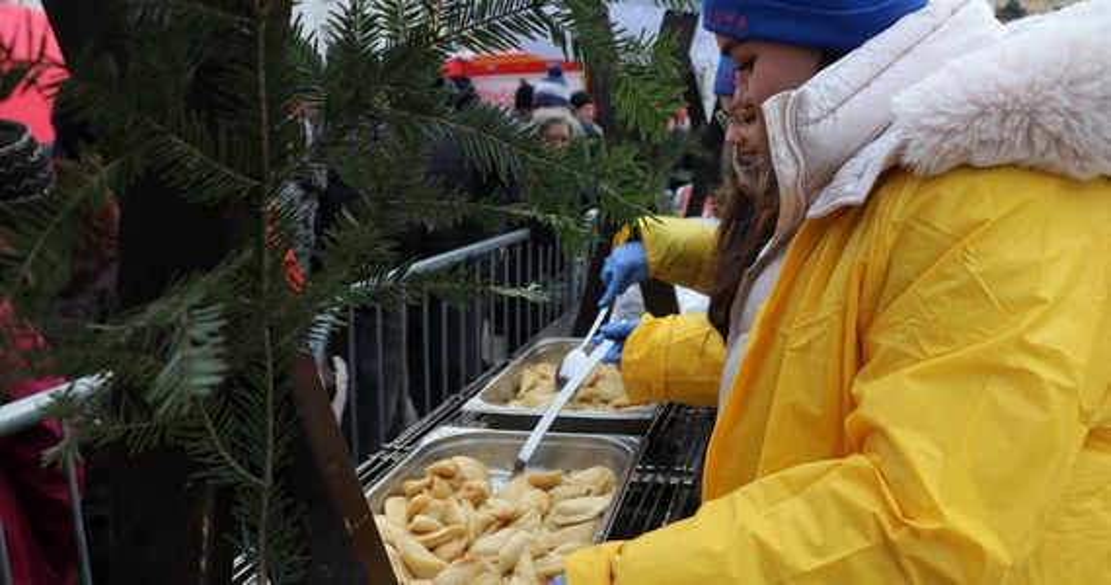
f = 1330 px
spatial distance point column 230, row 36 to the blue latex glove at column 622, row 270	4.3 feet
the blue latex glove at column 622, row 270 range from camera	7.4 feet
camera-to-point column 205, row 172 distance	3.3 feet
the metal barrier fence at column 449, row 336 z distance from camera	9.9 feet
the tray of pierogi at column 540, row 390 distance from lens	7.1 feet
